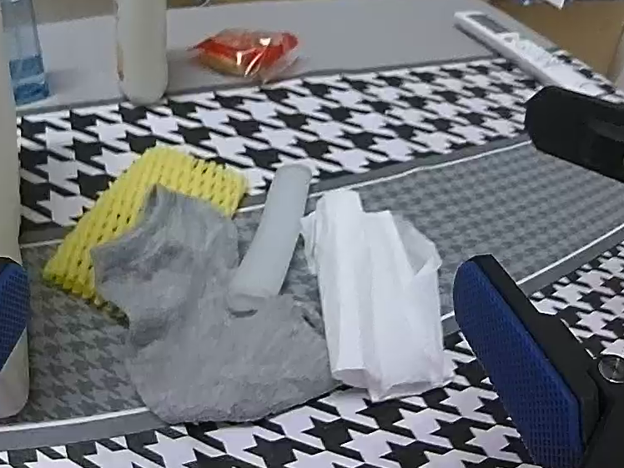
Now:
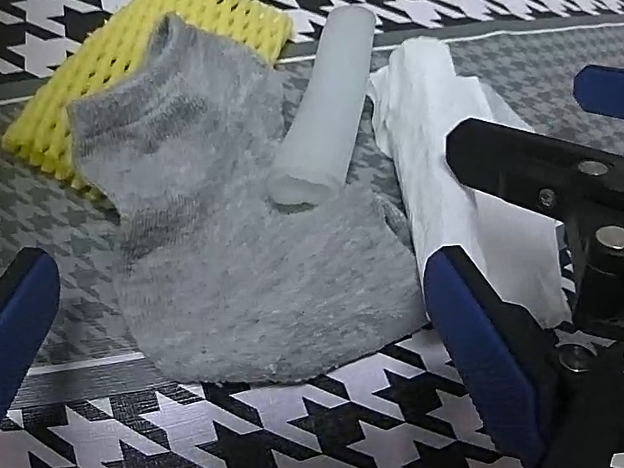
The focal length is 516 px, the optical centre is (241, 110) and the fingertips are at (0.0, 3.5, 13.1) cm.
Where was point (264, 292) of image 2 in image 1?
[223, 365]
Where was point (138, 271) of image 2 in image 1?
[142, 355]
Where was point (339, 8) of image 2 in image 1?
[285, 165]
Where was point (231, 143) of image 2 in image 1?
[202, 272]
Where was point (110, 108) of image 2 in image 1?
[119, 251]
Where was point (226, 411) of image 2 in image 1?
[202, 442]
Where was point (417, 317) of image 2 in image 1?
[331, 380]
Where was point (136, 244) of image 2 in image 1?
[140, 338]
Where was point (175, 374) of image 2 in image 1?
[167, 417]
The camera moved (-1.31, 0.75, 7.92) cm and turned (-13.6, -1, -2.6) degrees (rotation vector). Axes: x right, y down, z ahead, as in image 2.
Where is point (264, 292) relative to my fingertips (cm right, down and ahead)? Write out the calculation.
Match in image 1: (223, 365)
Lens distortion: too large to triangulate
Depth by eye ≈ 12.5 cm
Right of the camera ≈ 0.6 cm
Down from the camera ≈ 4.6 cm
Offset = (right, down, depth) − fingertips = (0.6, 4.6, 12.5) − (0.0, 3.5, 13.1) = (0.6, 1.1, -0.6) cm
Between the fingers? yes
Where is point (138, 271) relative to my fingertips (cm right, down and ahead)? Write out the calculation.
Match in image 1: (142, 355)
Lens distortion: too large to triangulate
Depth by eye ≈ 13.3 cm
Right of the camera ≈ -2.8 cm
Down from the camera ≈ 4.4 cm
Offset = (right, down, depth) − fingertips = (-2.8, 4.4, 13.3) − (0.0, 3.5, 13.1) = (-2.8, 0.9, 0.2) cm
Between the fingers? maybe
